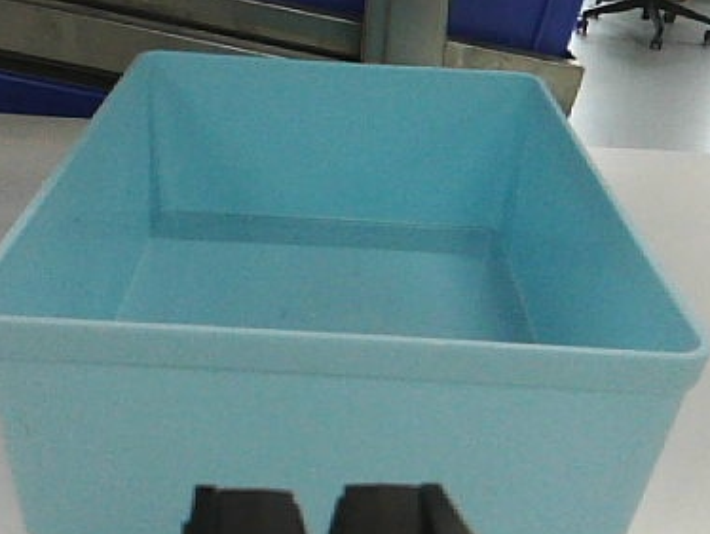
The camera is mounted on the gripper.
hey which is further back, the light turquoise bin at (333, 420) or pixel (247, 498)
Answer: The light turquoise bin at (333, 420), I'd say.
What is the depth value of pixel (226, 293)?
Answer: That's 52cm.
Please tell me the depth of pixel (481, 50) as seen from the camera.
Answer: It's about 75cm away.
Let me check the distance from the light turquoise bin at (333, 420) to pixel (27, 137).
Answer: It's about 50cm.
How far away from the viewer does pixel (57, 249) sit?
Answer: Depth: 38cm.
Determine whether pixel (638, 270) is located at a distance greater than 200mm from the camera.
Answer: yes
